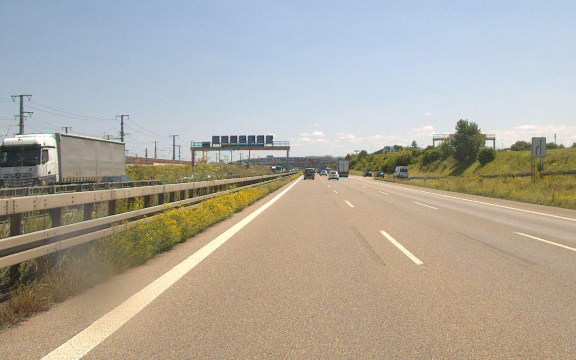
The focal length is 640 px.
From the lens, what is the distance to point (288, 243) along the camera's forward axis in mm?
13547

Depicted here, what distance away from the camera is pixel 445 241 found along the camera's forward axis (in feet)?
46.5

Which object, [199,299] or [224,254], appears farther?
[224,254]

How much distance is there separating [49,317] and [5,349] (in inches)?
43.4

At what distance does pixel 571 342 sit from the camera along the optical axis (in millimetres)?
5671

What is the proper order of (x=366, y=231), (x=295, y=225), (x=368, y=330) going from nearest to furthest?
(x=368, y=330) → (x=366, y=231) → (x=295, y=225)

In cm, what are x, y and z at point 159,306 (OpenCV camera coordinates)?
(-142, 134, 719)

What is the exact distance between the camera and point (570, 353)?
17.3 feet

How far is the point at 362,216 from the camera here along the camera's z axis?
70.5ft

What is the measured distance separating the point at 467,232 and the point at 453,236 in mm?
1225

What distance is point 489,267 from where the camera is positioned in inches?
401

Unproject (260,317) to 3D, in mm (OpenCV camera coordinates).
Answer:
(-278, 1361, 6643)

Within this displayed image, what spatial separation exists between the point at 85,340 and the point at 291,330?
6.16ft

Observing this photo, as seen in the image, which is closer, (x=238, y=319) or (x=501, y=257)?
(x=238, y=319)

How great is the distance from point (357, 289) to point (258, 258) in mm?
3272

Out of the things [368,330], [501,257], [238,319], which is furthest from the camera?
[501,257]

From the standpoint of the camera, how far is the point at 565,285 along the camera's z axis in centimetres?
866

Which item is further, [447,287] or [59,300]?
[447,287]

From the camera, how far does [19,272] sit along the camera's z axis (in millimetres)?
8394

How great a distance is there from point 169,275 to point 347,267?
2.76 metres

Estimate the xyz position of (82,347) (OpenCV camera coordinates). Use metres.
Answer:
(-1.74, 1.36, 5.53)

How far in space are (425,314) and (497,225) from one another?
1254 cm

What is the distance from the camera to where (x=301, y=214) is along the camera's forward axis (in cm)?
2276
